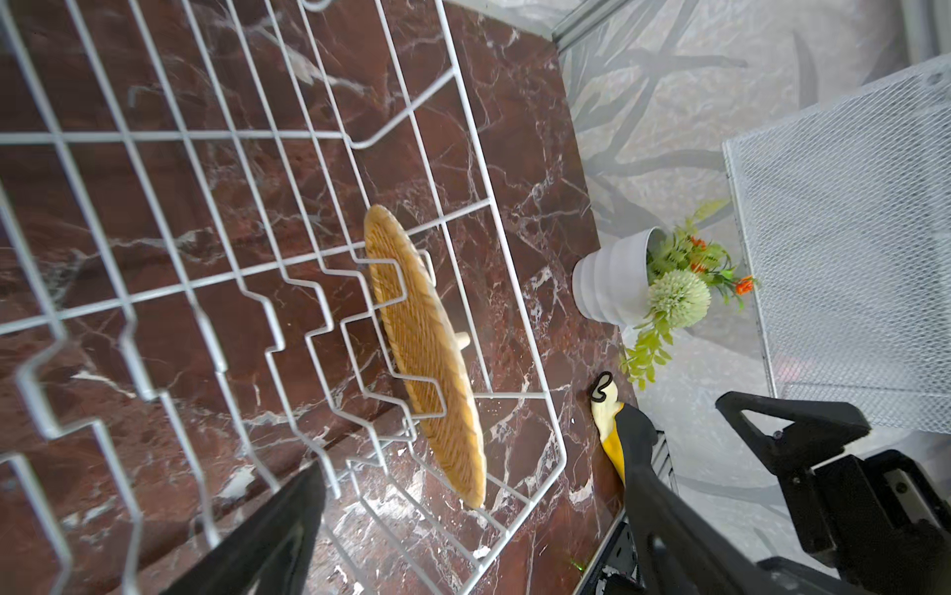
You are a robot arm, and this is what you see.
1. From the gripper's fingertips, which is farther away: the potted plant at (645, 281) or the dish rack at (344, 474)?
the potted plant
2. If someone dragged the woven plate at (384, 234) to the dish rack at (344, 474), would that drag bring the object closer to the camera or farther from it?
farther
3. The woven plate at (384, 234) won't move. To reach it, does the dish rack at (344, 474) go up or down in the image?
up
